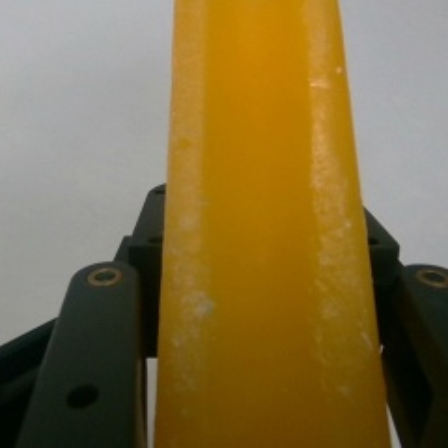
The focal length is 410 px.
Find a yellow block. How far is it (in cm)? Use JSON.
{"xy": [271, 376], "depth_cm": 6.6}
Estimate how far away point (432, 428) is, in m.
0.061
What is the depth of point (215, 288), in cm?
7.1
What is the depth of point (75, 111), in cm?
19.5
